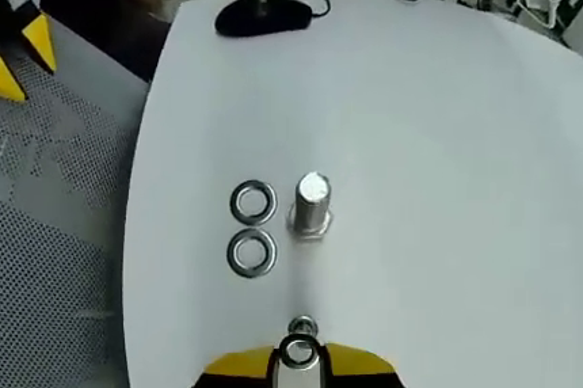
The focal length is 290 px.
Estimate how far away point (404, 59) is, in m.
0.259
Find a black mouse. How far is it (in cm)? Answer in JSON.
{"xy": [262, 16], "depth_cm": 25.8}
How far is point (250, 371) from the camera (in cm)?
8.5
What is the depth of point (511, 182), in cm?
21.4
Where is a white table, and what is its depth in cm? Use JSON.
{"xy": [445, 168], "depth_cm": 21.9}
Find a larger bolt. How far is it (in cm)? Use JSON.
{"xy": [311, 204], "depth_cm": 14.7}
